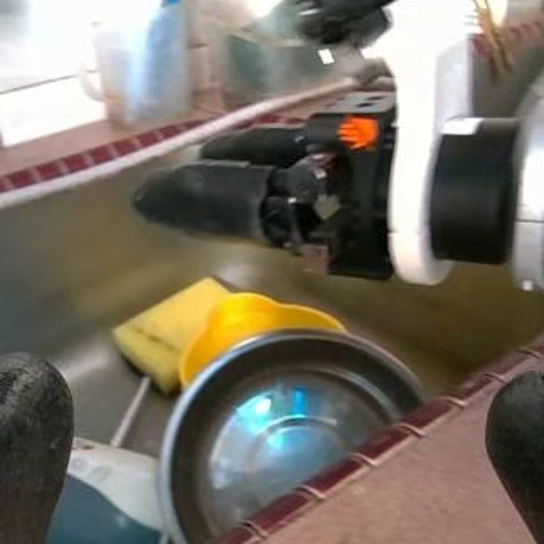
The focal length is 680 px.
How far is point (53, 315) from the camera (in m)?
0.472
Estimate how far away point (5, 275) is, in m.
0.440
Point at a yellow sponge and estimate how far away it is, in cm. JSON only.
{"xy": [159, 332], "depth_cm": 49.6}
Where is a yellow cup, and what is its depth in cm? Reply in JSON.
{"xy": [246, 315], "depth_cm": 45.5}
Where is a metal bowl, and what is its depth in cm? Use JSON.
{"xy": [283, 405], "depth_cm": 36.3}
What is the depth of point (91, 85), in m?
0.514
